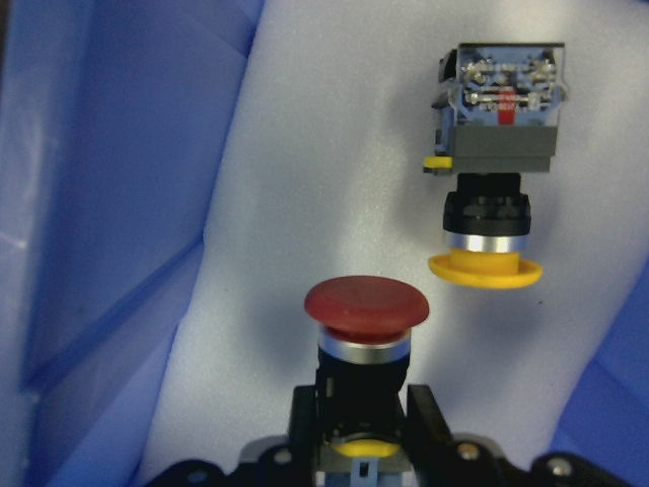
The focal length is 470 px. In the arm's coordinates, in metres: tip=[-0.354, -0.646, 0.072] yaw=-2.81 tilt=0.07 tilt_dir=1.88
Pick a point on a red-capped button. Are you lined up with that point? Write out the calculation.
Red-capped button: at (363, 308)
Where the gripper would land: (361, 413)
Gap right in the image ≈ -0.001 m
Gap up in the image ≈ 0.041 m
Image right, in the arm's axes = (cos(yaw), sin(yaw)) = (cos(-2.81), sin(-2.81)) = (-0.946, -0.326)
Image up, in the arm's axes = (-sin(yaw), cos(yaw)) = (0.326, -0.946)
Move = gap right · image right + gap up · image up = -0.001 · (-0.946, -0.326) + 0.041 · (0.326, -0.946) = (0.014, -0.038) m
New position = tip + move = (-0.354, -0.646) + (0.014, -0.038) = (-0.340, -0.684) m
Distance to move = √(0.014² + (-0.038)²) = 0.040 m
Lined up (within 0.02 m)? 0.040 ≥ 0.02, so no
